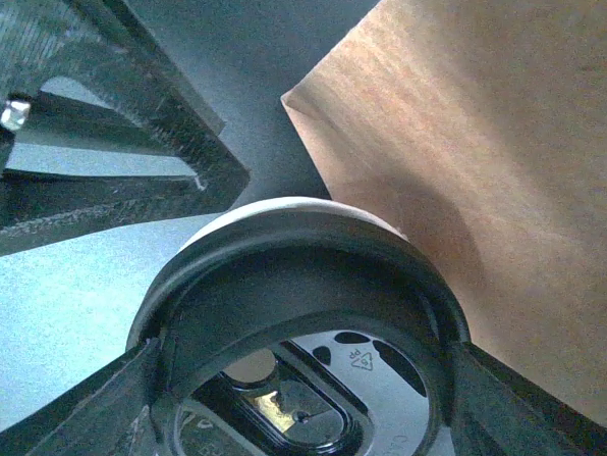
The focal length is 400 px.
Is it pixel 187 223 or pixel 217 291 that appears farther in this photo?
pixel 187 223

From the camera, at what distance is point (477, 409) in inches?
3.34

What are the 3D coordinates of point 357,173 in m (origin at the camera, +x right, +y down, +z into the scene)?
(0.026, -0.026, 0.192)

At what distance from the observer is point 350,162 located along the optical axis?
0.629 ft

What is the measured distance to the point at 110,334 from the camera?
21.7 centimetres

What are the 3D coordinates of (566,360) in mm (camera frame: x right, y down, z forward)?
(60, 30, 92)

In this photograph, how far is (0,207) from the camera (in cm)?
8.1

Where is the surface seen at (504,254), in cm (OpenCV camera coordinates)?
(5.3, 0.7, 10.5)

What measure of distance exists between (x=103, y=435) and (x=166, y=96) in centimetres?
6.7

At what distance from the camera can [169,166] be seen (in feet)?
0.69

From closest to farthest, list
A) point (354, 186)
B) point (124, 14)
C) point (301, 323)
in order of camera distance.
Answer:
point (301, 323), point (124, 14), point (354, 186)

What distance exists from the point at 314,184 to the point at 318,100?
7.5 centimetres

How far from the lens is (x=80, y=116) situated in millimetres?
116

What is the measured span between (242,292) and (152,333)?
28 mm

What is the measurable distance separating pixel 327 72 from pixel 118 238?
0.15 metres

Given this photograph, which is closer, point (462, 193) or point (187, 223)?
point (462, 193)

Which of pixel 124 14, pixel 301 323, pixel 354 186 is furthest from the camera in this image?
pixel 354 186

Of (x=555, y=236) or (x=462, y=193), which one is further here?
(x=462, y=193)

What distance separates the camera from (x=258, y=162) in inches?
8.45

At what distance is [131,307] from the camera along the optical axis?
21.6 cm

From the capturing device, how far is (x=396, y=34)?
72mm

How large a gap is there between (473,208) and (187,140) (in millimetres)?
78

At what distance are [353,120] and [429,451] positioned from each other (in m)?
0.10
